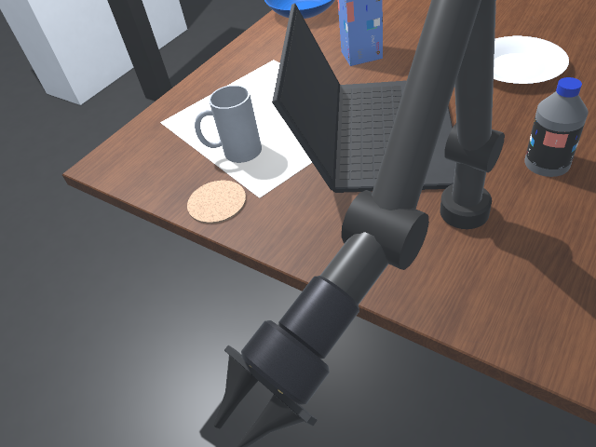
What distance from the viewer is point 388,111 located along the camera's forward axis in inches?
37.74

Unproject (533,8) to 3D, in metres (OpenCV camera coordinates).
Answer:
(0.529, -0.483, 1.175)

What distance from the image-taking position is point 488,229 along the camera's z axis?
29.73 inches

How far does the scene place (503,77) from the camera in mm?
1001

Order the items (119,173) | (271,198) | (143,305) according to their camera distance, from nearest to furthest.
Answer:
1. (271,198)
2. (119,173)
3. (143,305)

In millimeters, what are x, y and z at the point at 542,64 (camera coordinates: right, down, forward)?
(475, -308, 1014)

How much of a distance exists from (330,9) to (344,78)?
1.059 ft

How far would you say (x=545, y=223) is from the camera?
0.749 metres

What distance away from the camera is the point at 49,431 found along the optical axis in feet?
4.211

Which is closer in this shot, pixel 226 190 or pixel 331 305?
pixel 331 305

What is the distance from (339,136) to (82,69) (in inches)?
69.14

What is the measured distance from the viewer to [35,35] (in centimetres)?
212.4

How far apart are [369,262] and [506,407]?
0.935 meters

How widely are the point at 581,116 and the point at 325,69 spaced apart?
0.446 m

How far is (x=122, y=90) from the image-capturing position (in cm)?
236.5

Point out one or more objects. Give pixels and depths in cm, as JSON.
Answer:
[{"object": "coaster", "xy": [216, 201], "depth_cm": 86.3}, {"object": "laptop", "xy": [343, 116], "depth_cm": 96.5}, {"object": "mug", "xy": [233, 124], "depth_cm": 86.9}, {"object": "plate", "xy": [527, 60], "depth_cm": 103.2}]

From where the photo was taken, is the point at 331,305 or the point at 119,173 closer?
the point at 331,305

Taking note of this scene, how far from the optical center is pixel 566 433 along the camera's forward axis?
1131mm
